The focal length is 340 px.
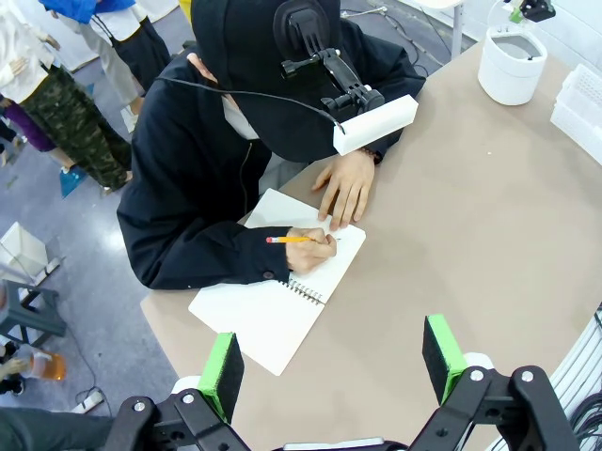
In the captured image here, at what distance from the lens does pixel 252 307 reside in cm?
56.9

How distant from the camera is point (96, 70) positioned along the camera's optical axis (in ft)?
8.617

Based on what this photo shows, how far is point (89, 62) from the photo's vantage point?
9.006ft

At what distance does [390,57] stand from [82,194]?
2.173 metres

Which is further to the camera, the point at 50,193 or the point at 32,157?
the point at 32,157

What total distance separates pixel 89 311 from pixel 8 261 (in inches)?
25.97

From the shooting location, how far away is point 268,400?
1.645 feet

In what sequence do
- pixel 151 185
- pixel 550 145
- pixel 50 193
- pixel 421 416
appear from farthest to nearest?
pixel 50 193 > pixel 550 145 > pixel 151 185 > pixel 421 416

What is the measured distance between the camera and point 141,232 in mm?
552

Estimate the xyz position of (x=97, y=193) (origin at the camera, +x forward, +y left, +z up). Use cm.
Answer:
(196.3, 133.0, 24.1)

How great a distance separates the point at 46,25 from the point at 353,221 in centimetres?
341.2

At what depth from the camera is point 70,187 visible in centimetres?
204.0

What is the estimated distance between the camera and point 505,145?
595 millimetres

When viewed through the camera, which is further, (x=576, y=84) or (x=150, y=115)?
(x=576, y=84)

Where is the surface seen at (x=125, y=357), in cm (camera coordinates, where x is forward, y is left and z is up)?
(148.5, 88.0, -64.6)

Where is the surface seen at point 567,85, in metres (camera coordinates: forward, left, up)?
(0.544, -0.603, 0.326)

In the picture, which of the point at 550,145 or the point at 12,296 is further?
the point at 12,296

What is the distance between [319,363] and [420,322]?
0.174 metres

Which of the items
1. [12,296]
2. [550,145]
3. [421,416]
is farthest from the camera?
[12,296]

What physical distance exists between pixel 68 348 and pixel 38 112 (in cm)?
129.7

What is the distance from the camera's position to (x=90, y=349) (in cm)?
153.7

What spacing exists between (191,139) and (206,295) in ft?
0.912

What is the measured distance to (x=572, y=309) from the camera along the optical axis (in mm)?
447
